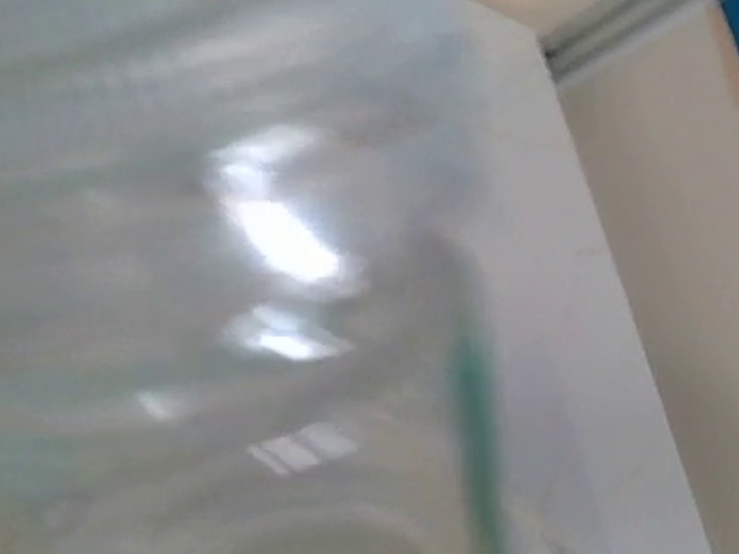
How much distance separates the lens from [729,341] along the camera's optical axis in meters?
0.699

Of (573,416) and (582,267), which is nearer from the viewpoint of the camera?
(573,416)

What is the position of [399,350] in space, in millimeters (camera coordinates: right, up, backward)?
(15, -37, -419)

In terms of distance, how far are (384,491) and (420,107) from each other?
0.276 m

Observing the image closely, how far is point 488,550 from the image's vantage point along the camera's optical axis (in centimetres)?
42.4

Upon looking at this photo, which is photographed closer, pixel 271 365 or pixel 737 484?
pixel 271 365

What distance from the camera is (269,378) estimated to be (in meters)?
0.348

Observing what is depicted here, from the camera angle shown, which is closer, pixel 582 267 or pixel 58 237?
pixel 58 237

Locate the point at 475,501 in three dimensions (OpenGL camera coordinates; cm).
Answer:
(5.6, -11.8, -43.3)

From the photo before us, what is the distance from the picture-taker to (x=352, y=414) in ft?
1.220

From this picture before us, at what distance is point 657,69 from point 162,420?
600 millimetres

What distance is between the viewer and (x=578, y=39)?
2.532ft

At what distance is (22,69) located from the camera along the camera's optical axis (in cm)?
32.3

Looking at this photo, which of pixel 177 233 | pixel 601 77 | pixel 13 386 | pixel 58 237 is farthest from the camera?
pixel 601 77

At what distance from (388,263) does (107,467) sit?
0.202m

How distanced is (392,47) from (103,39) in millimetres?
228

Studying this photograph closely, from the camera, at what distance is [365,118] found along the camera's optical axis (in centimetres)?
48.4

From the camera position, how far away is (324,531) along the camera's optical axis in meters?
0.323

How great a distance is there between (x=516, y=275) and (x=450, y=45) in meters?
0.176

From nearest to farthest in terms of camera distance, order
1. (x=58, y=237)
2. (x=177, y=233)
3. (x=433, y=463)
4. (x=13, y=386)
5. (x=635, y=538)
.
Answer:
(x=13, y=386), (x=58, y=237), (x=177, y=233), (x=433, y=463), (x=635, y=538)

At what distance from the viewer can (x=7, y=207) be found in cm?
29.9

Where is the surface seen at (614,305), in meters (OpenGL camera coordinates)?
(0.190, -0.023, -0.659)

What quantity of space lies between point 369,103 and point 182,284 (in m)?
0.203
